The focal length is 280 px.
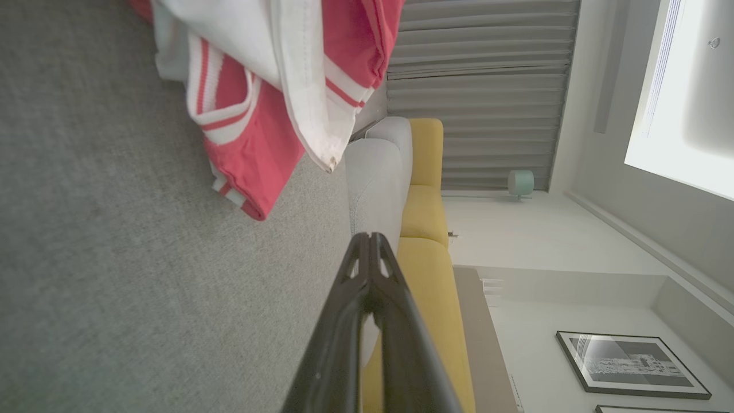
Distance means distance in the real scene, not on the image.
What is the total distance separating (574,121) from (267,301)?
4063mm

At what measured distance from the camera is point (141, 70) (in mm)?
103

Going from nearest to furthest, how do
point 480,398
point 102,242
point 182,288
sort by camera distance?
point 102,242 → point 182,288 → point 480,398

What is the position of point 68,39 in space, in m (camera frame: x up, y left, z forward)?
(0.056, 0.093, 0.080)

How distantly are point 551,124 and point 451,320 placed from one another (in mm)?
3237

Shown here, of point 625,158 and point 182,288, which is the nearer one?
point 182,288

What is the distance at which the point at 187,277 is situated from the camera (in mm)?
128

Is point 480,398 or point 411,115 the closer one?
point 480,398

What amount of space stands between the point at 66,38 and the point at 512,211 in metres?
3.351

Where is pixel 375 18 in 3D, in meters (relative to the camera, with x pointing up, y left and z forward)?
(0.095, -0.004, 0.131)

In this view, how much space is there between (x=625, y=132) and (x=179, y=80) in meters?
3.618

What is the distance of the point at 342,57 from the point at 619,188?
353.1cm

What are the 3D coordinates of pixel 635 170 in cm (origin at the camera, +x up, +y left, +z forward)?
(44.6, -243.2, 245.5)

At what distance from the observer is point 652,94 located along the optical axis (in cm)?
228.4

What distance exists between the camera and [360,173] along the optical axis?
83.8 centimetres

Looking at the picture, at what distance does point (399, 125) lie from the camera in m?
2.116

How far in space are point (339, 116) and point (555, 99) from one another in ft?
12.956

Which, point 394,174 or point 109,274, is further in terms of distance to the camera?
point 394,174

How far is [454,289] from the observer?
53.38 inches

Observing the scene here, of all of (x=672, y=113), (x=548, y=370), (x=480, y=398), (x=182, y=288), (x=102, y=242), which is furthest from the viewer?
(x=672, y=113)

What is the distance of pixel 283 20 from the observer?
0.106 meters

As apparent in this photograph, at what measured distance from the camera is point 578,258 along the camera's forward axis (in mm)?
2071

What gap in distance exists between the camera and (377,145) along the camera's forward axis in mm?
1372
